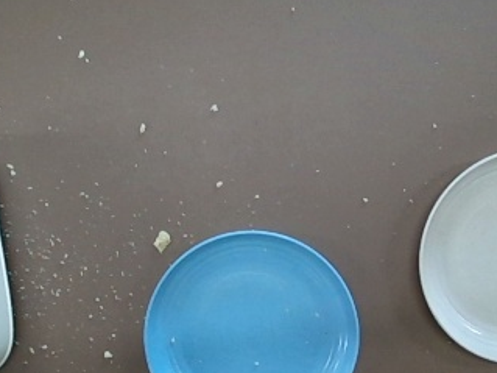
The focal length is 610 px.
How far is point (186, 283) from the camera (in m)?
0.559
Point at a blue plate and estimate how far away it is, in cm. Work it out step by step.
Location: (251, 316)
Endpoints: (145, 336), (359, 336)
Size in the image = 359 - 145 = 214 px
Real size ~ 19.7 cm
Depth = focal length * real size / size in the image = 610 * 19.7 / 214 = 56.2 cm
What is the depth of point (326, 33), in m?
0.544
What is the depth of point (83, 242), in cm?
56.9
